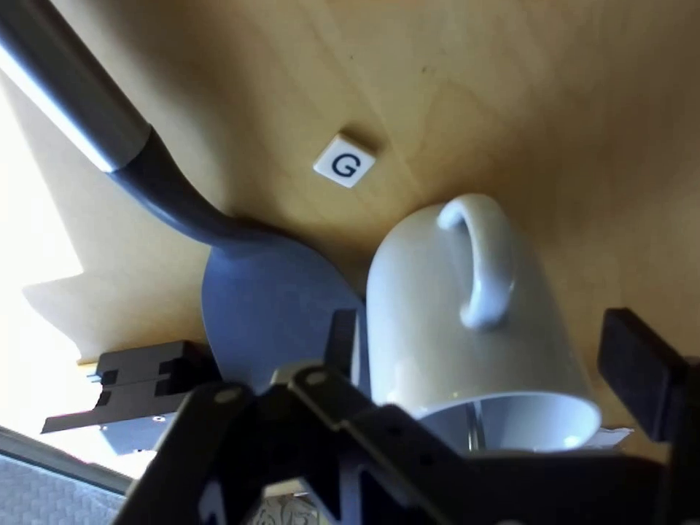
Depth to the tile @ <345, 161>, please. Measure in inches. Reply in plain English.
Looking through the camera, the tile @ <345, 161> is about 8.1 inches away.
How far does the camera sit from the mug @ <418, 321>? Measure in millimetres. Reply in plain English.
From the lens, the mug @ <418, 321> is about 189 millimetres away.
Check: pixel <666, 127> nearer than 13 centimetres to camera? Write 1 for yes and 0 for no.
0
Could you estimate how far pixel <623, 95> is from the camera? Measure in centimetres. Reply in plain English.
The camera sees pixel <623, 95> at a depth of 19.0 centimetres.
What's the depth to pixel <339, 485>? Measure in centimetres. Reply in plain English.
Measured from the camera, pixel <339, 485> is 10.5 centimetres away.
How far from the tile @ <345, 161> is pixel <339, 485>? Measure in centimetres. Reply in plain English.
In the real scene, pixel <339, 485> and the tile @ <345, 161> are separated by 13.0 centimetres, point to point.
